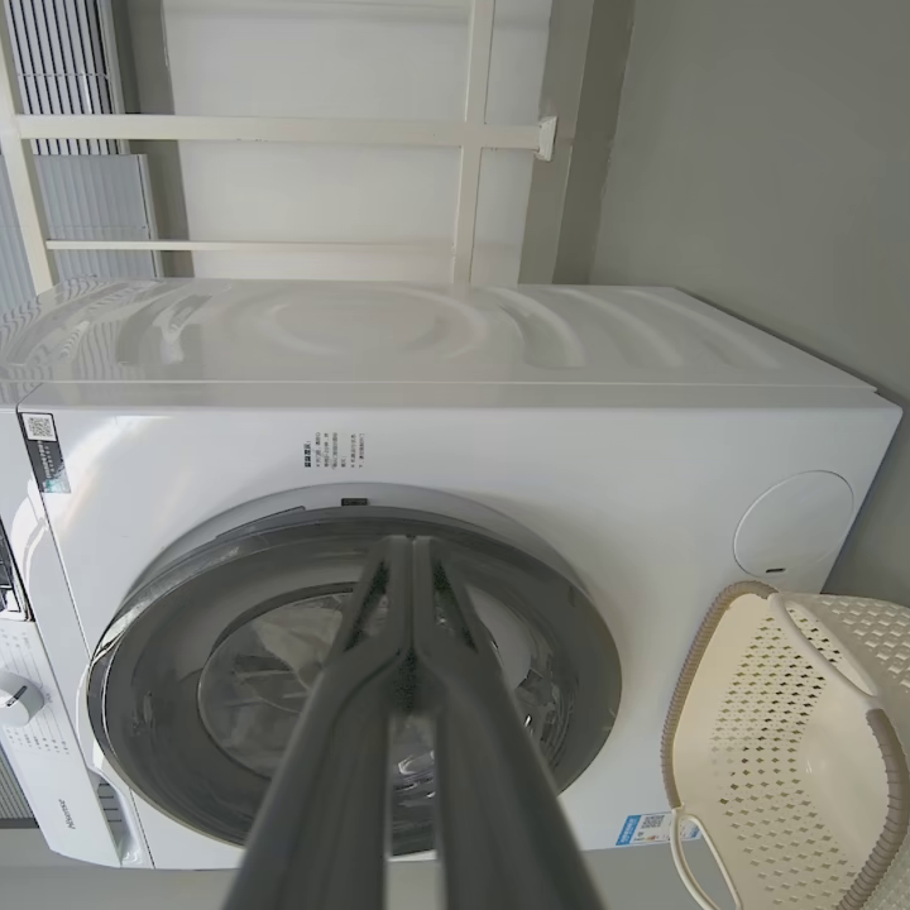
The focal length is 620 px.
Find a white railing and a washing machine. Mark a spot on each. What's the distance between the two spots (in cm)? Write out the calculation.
White railing: pixel (463, 134), depth ≈ 105.6 cm
Washing machine: pixel (166, 446), depth ≈ 44.1 cm
Gap across the image ≈ 61.0 cm
Depth gap = 105.6 - 44.1 = 61.5 cm
Straight-line distance = sqrt(gap across the image^2 + depth gap^2) = sqrt(61.0^2 + 61.5^2) = 86.6 cm
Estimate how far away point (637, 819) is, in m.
0.70
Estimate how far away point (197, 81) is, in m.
1.07
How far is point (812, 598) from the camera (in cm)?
44.8
